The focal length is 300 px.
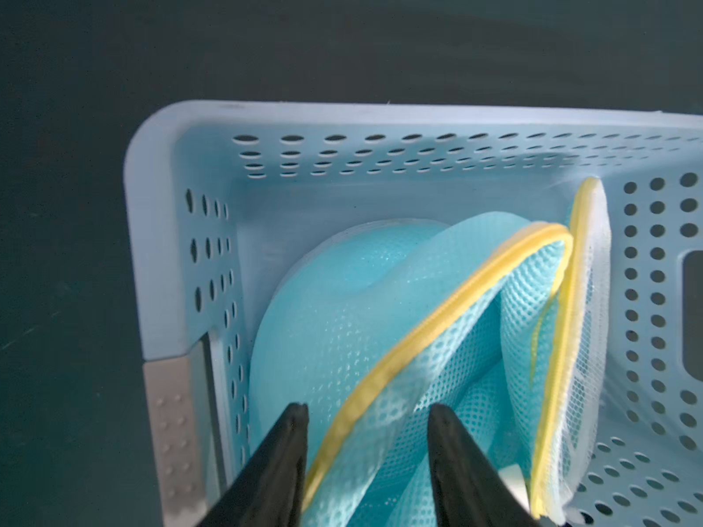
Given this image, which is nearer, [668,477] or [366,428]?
[366,428]

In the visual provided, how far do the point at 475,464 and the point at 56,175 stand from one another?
20.2 centimetres

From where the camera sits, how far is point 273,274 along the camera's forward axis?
16.6 centimetres

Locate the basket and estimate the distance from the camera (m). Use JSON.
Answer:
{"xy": [362, 118], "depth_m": 0.092}

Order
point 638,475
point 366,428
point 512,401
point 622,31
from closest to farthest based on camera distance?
point 366,428
point 512,401
point 638,475
point 622,31

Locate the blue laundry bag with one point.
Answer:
(339, 319)

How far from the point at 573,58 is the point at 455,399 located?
9.47 inches

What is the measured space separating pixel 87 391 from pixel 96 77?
0.143m

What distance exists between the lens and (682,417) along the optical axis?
0.187 m

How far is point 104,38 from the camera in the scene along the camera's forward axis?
14.5 cm

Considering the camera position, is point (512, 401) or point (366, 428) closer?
point (366, 428)

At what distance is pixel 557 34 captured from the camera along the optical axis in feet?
0.658

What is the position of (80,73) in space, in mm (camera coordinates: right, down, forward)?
(-128, -84, 145)

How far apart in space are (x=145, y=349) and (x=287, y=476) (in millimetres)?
49

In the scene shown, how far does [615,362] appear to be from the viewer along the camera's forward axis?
0.723 feet

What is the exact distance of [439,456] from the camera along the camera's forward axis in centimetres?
8.1

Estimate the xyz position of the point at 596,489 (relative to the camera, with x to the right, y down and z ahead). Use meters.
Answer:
(0.155, 0.134, 0.182)

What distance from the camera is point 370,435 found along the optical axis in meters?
0.078

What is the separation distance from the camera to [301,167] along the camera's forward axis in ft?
0.439
